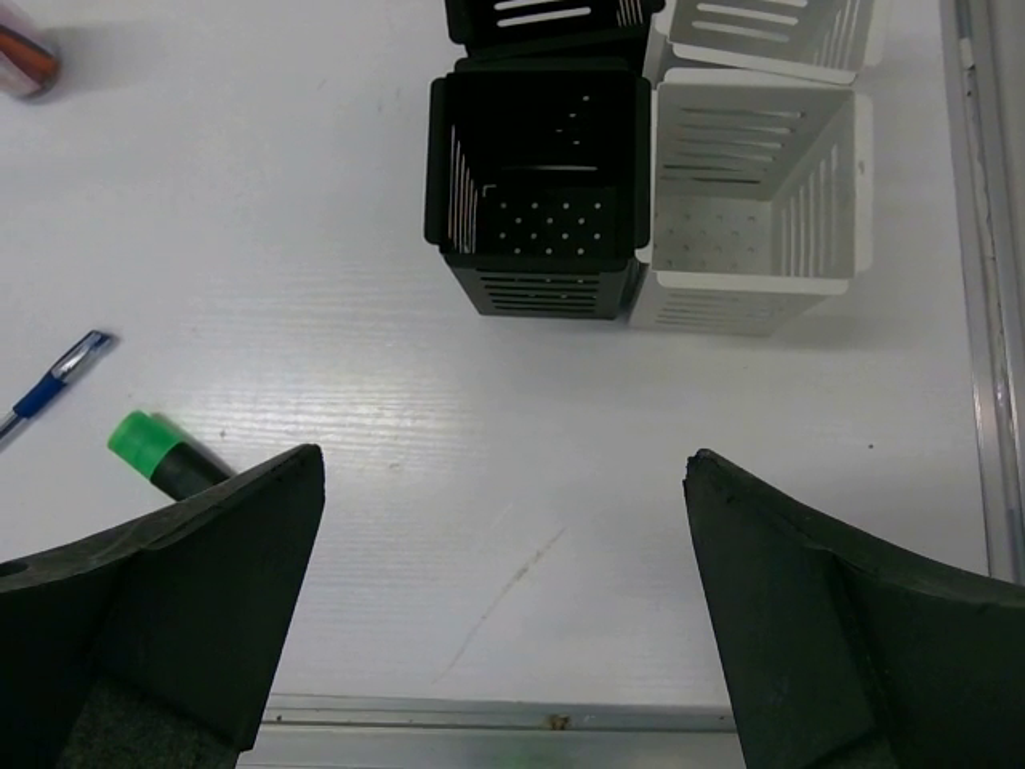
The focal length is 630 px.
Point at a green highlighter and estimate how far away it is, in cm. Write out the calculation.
Location: (160, 452)
Endpoints: (149, 481), (184, 438)
Apparent size = √((184 - 149)² + (481 - 438)²) = 55 px
Real size ≈ 2.8 cm
Depth = focal length · real size / apparent size = 630 · 2.8 / 55 = 32.1 cm
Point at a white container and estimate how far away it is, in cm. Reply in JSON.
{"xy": [751, 201], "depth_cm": 33.6}
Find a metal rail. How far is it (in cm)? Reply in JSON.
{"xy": [977, 290], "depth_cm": 32.5}
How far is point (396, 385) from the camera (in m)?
0.342
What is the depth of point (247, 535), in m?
0.110
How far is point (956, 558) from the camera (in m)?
0.309
